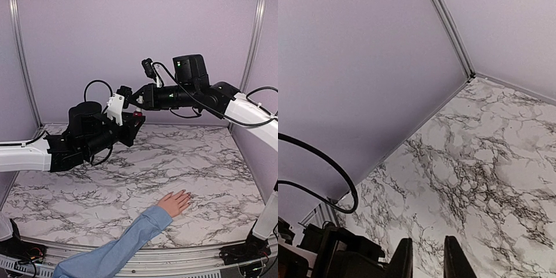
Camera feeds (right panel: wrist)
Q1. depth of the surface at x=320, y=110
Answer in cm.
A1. 61.3 cm

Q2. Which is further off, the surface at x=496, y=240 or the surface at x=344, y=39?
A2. the surface at x=344, y=39

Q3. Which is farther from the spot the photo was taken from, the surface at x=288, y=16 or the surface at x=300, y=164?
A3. the surface at x=300, y=164

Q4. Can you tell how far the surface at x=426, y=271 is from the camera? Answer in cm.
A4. 42.7 cm

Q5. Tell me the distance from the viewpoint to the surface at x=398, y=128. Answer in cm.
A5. 77.7 cm

